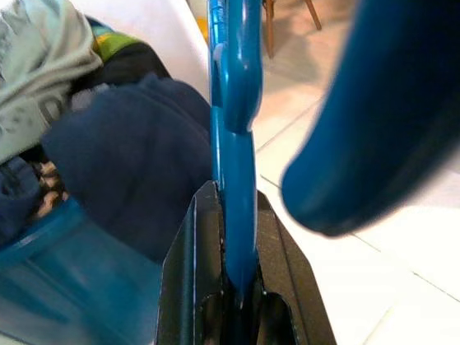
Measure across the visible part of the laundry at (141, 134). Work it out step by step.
Real size ≈ 11.9 cm
Edge pixels: (91, 218), (174, 80)
Apparent size = sqrt((174 - 91)^2 + (218 - 80)^2) = 161 px
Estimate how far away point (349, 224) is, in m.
0.087
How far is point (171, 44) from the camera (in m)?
0.409
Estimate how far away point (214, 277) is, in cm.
6.5
